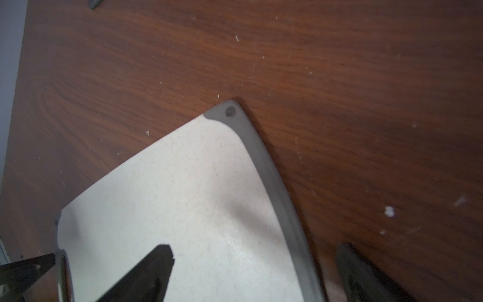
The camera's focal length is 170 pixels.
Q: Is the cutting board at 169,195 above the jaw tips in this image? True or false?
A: True.
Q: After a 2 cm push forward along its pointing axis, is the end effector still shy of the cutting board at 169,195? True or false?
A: True
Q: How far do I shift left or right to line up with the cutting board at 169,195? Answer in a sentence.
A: To line the gripper up with the cutting board at 169,195, it needs to move 2.8 in left.
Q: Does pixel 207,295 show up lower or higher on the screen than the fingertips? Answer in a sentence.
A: In the picture, pixel 207,295 appears lower than the fingertips.
